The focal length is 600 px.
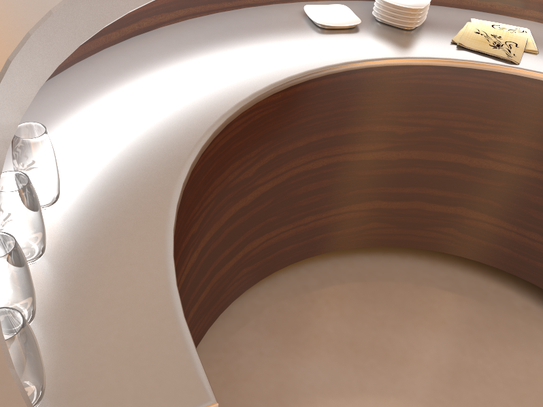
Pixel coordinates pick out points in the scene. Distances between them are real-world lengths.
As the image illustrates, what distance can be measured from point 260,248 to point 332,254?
1.47ft

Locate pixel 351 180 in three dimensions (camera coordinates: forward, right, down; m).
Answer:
(1.89, 0.25, -0.07)

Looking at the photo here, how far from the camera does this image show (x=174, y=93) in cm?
136

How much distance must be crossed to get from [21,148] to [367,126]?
3.53 feet

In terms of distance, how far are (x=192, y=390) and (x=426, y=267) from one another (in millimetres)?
1562

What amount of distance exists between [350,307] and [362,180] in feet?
1.43

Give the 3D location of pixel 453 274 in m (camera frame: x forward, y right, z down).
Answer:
(2.18, 0.66, 0.26)

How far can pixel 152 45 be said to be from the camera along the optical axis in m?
1.53

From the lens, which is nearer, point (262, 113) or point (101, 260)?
point (101, 260)

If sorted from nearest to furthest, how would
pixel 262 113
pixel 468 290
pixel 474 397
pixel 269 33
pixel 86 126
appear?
pixel 86 126
pixel 262 113
pixel 269 33
pixel 474 397
pixel 468 290

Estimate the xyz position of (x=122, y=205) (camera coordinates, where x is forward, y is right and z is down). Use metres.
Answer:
(1.05, -0.26, 0.00)

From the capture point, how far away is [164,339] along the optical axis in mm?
845

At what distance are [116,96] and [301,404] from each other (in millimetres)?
988

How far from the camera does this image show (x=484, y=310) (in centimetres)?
206

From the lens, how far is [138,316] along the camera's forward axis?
872mm

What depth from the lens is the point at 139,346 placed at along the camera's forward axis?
0.83m

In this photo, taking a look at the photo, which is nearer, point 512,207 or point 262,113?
point 262,113

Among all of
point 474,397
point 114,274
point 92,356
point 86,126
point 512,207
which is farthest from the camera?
point 512,207

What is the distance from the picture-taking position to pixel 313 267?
84.3 inches

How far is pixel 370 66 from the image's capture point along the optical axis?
63.3 inches

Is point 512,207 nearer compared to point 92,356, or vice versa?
point 92,356

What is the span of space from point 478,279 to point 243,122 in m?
1.21

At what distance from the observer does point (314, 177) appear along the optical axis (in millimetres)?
1804
